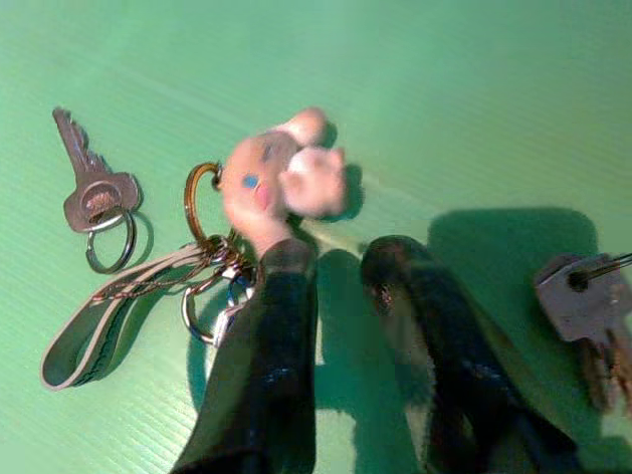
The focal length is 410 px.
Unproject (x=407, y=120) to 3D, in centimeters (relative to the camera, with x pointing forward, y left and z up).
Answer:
(14.0, -3.2, 4.0)

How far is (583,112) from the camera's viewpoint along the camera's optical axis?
13.6 centimetres

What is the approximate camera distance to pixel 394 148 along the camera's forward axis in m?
0.137

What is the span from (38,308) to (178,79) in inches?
3.73

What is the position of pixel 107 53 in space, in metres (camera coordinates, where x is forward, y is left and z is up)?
(0.158, 0.083, 0.073)

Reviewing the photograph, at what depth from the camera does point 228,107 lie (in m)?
0.147

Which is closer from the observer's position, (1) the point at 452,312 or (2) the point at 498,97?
(1) the point at 452,312

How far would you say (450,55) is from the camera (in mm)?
144

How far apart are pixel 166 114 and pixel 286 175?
0.060 meters

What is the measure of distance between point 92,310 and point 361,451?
93 millimetres

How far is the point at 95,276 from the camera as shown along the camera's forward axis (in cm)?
13.6

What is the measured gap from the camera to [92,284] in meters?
0.135

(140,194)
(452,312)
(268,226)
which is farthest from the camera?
(140,194)

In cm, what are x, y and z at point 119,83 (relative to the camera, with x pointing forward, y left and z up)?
(15.4, 7.6, 5.9)

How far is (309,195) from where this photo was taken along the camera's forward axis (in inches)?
4.79

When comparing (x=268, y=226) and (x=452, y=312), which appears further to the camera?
(x=268, y=226)

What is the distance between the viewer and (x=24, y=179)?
5.82 inches

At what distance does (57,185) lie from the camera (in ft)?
0.479

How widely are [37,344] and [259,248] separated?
0.083m

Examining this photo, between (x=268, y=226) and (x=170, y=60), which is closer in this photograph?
(x=268, y=226)

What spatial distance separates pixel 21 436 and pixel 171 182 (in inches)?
3.63

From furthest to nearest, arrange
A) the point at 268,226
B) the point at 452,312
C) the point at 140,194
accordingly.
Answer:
the point at 140,194, the point at 268,226, the point at 452,312

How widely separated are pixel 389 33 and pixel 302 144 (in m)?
0.057
